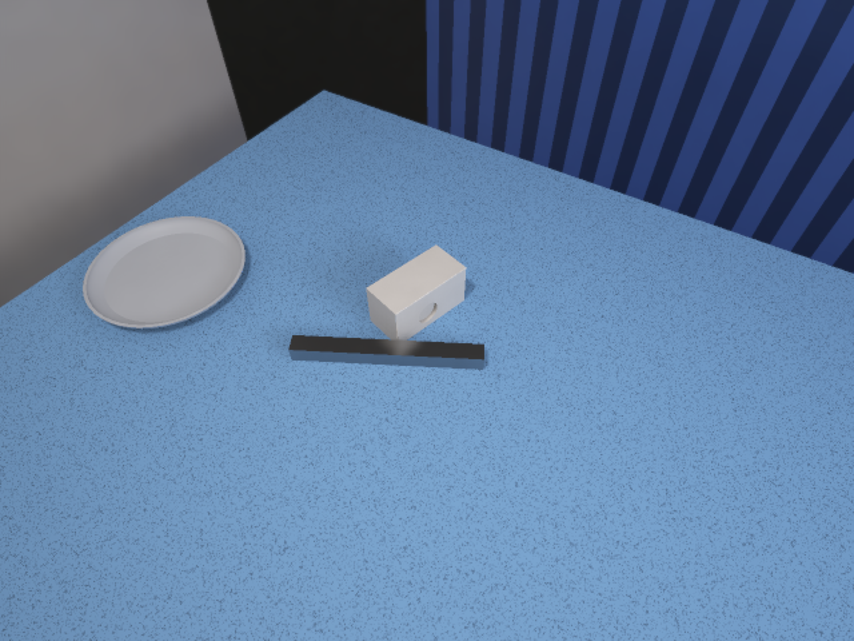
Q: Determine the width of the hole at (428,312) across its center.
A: 0.020m.
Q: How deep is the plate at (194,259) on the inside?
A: 0.010m.
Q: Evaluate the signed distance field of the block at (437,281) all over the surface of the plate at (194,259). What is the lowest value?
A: 0.123m.
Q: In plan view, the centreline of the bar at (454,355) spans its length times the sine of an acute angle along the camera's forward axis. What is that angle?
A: 4 deg.
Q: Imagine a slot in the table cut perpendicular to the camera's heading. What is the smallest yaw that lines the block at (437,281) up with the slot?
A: 42 deg.
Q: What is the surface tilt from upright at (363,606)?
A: 90 deg.
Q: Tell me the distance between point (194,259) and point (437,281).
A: 0.237m.
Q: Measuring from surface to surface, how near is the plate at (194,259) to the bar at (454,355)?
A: 0.079m.
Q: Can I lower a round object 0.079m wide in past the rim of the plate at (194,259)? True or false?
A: True.
